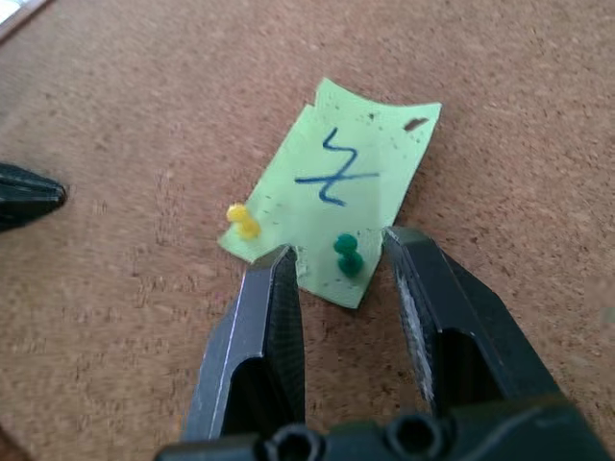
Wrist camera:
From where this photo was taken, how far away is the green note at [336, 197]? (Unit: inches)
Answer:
It's about 5.1 in away.
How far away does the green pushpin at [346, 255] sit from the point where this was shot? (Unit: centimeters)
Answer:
Roughly 11.4 cm from the viewpoint.
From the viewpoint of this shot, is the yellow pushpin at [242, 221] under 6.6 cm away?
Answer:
No
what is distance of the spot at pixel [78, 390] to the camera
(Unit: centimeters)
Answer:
Somewhere near 11.5 cm.
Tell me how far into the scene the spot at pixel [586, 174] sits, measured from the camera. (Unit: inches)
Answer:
That's 4.7 in.
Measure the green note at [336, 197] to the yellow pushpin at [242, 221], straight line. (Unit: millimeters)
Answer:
My estimate is 33 mm.
